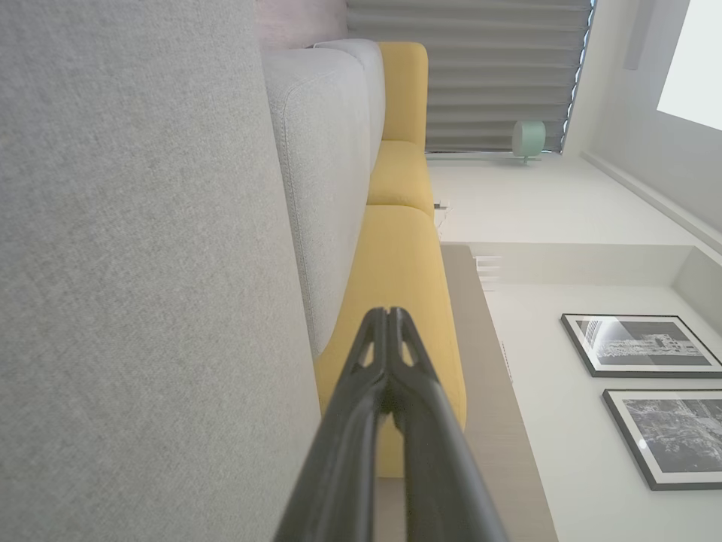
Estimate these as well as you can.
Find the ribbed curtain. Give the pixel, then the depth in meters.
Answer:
(497, 76), 3.32 m
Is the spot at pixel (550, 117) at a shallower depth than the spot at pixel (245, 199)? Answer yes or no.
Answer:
no
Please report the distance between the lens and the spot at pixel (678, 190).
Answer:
The depth of the spot at pixel (678, 190) is 2.36 m.
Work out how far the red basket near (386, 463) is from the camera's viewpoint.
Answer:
I don't see the red basket anywhere in the frame.
